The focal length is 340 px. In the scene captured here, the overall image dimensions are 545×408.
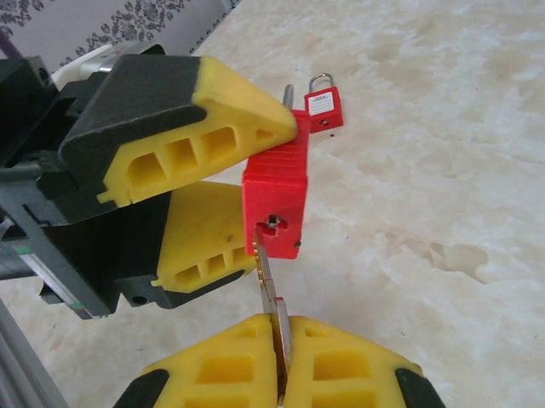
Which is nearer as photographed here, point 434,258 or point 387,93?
point 434,258

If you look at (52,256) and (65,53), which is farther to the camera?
(65,53)

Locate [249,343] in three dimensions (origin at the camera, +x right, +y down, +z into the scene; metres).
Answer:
(-0.005, 0.030, 0.074)

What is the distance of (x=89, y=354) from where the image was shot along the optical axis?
0.331 metres

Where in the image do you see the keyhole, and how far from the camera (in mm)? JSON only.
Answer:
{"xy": [271, 224], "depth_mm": 114}

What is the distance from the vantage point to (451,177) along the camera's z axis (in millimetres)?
288

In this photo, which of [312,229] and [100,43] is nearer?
[312,229]

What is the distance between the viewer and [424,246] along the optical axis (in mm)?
265

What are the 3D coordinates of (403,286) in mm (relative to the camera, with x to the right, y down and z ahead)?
(100, 60, 256)

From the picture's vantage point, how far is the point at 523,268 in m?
0.232

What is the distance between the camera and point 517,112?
0.975 feet

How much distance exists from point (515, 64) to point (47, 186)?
1.331ft

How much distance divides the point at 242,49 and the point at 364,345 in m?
0.557

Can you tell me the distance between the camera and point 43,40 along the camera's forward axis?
0.500 meters

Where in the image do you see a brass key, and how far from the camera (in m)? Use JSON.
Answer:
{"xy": [269, 285], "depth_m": 0.094}

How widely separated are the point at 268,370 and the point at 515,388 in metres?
0.215

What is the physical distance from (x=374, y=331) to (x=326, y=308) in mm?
41

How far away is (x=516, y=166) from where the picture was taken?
0.892 ft

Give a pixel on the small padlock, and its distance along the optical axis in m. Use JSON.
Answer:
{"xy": [323, 106], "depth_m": 0.367}

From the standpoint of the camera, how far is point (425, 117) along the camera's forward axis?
33.3cm
